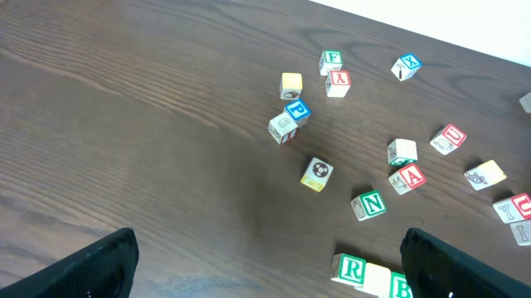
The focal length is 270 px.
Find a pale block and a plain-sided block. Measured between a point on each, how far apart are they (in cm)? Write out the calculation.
Pale block: pixel (401, 148), depth: about 38.2 cm
Plain-sided block: pixel (485, 175), depth: about 37.7 cm
Difference across the image: about 12.4 cm
Depth difference = 38.2 - 37.7 = 0.5 cm
Distance = sqrt(difference across the image^2 + depth difference^2) = sqrt(12.4^2 + 0.5^2) = 12.4 cm
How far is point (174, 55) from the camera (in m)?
0.46
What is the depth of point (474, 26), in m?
0.50
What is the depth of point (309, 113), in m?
0.39
